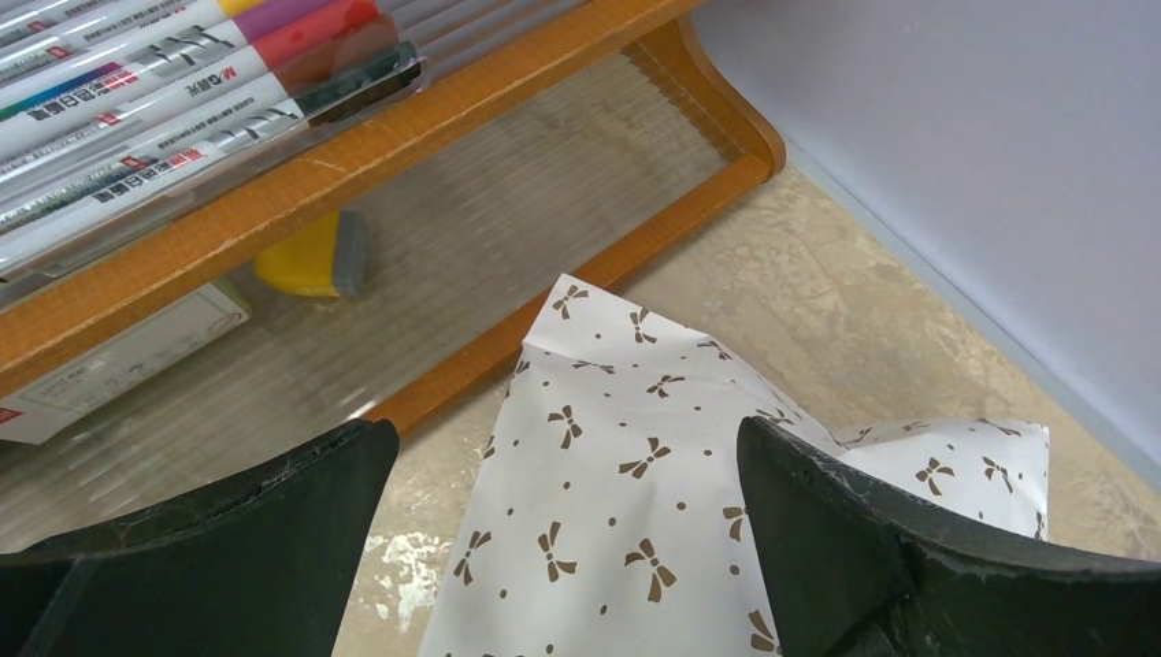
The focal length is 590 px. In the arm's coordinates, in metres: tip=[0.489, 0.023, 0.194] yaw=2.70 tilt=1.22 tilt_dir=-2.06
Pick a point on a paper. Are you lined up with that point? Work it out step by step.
Paper: pixel (603, 567)
Going straight down, the gripper lands at: (547, 464)
Offset right in the image ≈ 0.015 m
Offset up in the image ≈ -0.033 m
Image right, in the arm's axes = (cos(yaw), sin(yaw)) = (cos(2.70), sin(2.70)) = (-0.904, 0.427)
Image up, in the arm's axes = (-sin(yaw), cos(yaw)) = (-0.427, -0.904)
Move = offset right × image right + offset up × image up = 0.015 × (-0.904, 0.427) + (-0.033) × (-0.427, -0.904) = (0.001, 0.036) m
Target = tip + move = (0.489, 0.023) + (0.001, 0.036) = (0.490, 0.059) m
Distance to move = √(0.001² + 0.036²) = 0.036 m
Lined up (within 0.02 m)? 0.036 ≥ 0.02, so no
